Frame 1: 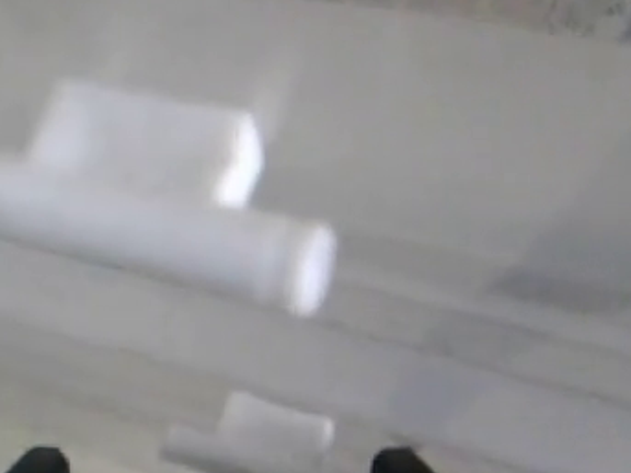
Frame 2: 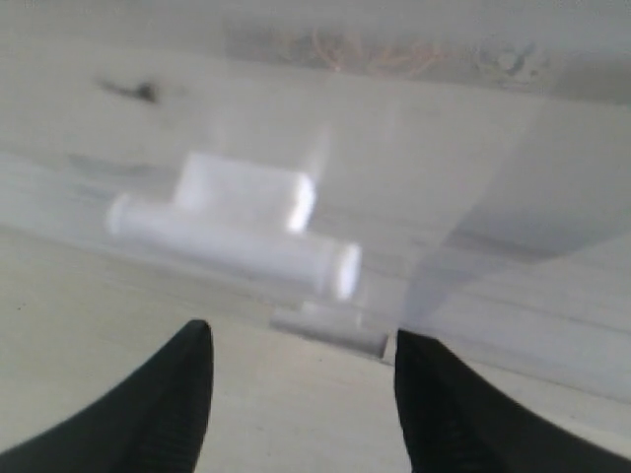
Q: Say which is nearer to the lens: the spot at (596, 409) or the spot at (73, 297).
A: The spot at (596, 409)
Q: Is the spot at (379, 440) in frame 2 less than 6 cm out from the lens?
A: No
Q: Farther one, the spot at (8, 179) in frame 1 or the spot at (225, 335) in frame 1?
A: The spot at (225, 335) in frame 1
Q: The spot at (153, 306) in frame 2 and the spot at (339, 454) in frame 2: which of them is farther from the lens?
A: The spot at (153, 306) in frame 2
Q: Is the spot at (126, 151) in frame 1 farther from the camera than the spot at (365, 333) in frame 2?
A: No
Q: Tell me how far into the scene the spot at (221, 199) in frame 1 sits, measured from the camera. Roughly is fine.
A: 6 cm
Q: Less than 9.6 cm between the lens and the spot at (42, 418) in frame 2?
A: No
